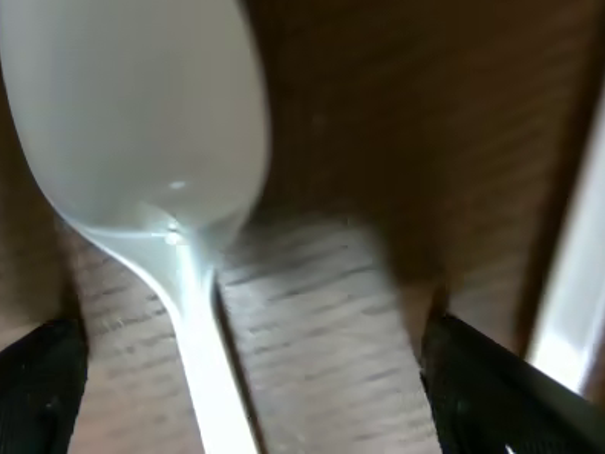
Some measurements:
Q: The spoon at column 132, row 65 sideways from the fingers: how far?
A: 1.7 centimetres to the left, roughly.
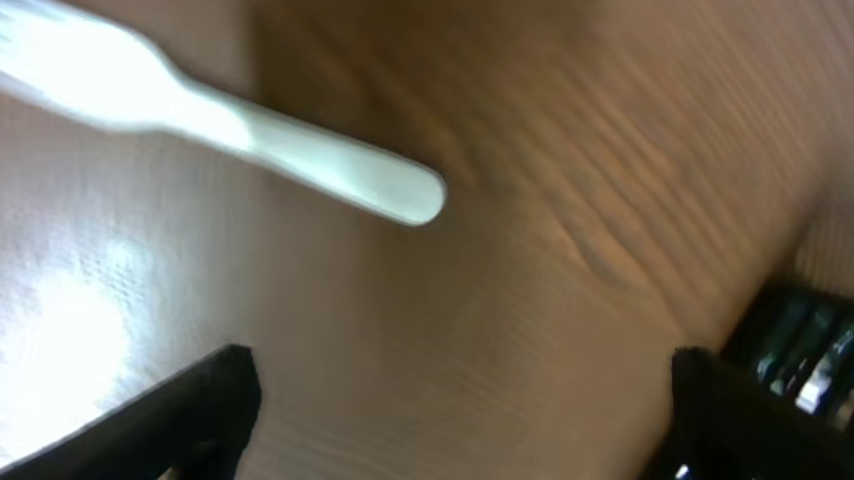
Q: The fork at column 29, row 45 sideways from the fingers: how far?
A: 13.0 centimetres to the left, roughly.
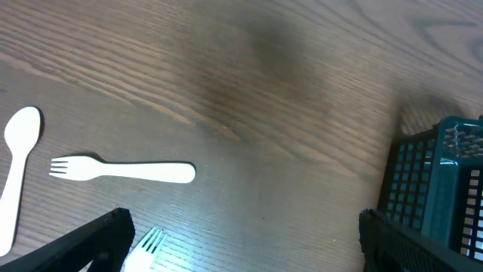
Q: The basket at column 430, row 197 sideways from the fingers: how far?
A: 18.6 centimetres to the right, roughly.
